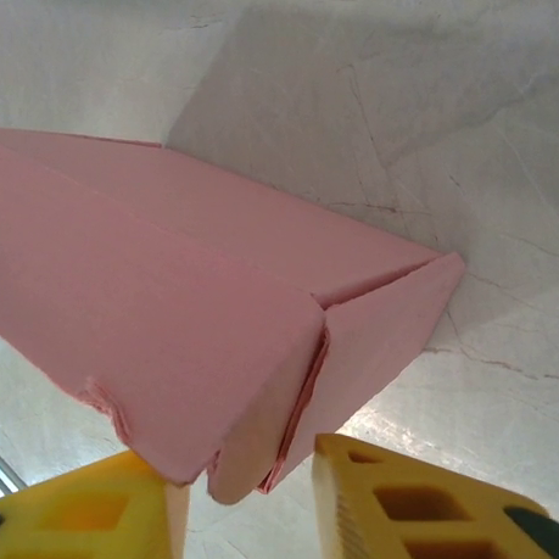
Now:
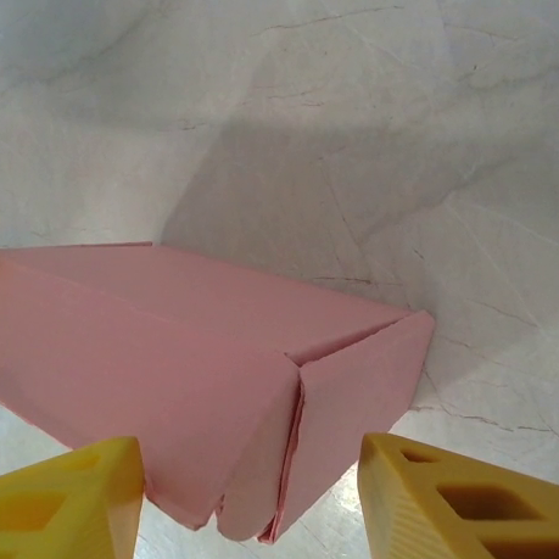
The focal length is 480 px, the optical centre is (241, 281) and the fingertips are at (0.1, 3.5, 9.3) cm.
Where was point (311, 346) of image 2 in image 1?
[338, 287]
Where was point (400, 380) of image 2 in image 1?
[421, 324]
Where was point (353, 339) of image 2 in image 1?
[382, 281]
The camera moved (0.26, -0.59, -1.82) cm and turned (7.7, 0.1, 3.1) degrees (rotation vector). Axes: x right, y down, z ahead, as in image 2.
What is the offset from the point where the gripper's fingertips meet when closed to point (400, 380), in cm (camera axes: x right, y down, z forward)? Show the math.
Match in image 1: (421, 324)
Lens distortion: small
Without the rotation = (421, 324) rotated by (-7.7, -0.1, -3.1) degrees = (428, 380)
Disparity in x = 428 - 400 = 28 px
Pixels from centre = 428 - 241 = 187 px
Depth = (focal length * move right - pixels from centre * move ahead) / disparity = (480 * 0.26 - 187 * (-1.82)) / 28 = (124.8 - (-340.34)) / 28 = 465.14 / 28 = 16.6 cm
Right of the camera = (x - centre x) * depth / focal length = (400 - 241) * 16.6 / 480 = 5.5 cm
Down from the camera = (y - centre y) * depth / focal length = (380 - 281) * 16.6 / 480 = 3.4 cm
From the fingertips = (right, down, depth) - fingertips = (5.5, 3.4, 16.6) - (0.1, 3.5, 9.3) = (5.4, -0.1, 7.3) cm
Between the fingers? no
